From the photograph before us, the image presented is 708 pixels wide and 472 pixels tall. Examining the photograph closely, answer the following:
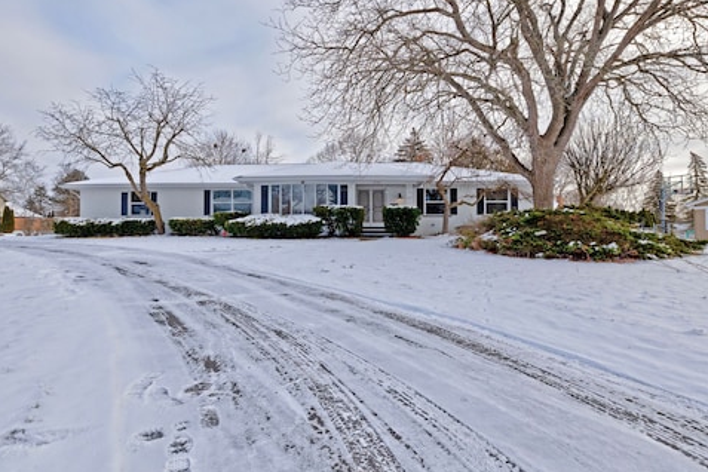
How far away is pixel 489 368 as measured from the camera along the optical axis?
292 cm

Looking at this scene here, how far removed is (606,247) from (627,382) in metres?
7.04

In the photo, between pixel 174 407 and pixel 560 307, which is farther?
pixel 560 307

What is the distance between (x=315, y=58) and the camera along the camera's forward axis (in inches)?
374

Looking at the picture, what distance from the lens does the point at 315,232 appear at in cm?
1521

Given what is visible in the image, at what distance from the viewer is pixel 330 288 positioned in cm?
591

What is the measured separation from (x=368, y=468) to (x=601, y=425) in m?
1.30

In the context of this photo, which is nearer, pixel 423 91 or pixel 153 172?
pixel 423 91

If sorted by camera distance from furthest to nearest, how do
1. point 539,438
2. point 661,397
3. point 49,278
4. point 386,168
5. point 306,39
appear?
point 386,168
point 306,39
point 49,278
point 661,397
point 539,438

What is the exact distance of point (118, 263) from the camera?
825 cm

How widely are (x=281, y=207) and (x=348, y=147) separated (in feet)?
26.0

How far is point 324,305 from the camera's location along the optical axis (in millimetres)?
4832

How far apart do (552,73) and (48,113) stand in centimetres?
1963

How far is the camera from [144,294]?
5171mm

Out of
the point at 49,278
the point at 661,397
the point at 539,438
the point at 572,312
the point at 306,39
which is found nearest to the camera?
the point at 539,438

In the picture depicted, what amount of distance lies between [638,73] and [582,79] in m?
1.59

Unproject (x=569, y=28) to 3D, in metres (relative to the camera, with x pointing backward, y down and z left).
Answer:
(-10.88, -5.55, -5.71)

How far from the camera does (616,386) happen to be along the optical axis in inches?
106

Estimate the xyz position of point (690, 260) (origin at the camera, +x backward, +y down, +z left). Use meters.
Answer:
(-8.90, 0.50, -7.08)

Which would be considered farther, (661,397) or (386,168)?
(386,168)

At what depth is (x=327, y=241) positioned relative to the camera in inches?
542

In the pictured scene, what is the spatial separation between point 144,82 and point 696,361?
20404mm

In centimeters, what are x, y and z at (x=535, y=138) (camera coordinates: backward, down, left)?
(-1083, -260, -476)
